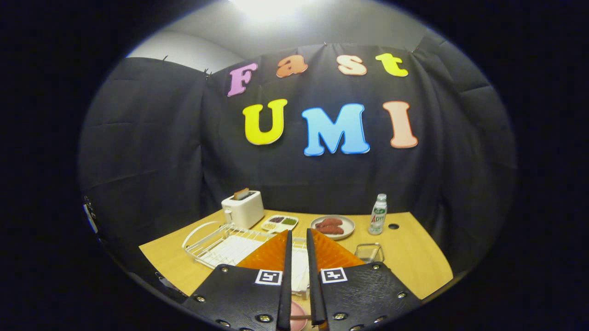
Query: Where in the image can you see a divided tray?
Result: column 280, row 223
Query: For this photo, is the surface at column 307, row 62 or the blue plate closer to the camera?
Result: Blue plate not visible.
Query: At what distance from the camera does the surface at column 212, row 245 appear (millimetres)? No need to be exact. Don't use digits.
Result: Four hundred sixty-seven millimetres.
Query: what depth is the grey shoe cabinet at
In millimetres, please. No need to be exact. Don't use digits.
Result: Not visible.
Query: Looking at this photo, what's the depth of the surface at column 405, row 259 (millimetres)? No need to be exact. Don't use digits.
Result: Three hundred ten millimetres.
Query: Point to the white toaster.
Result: column 243, row 209
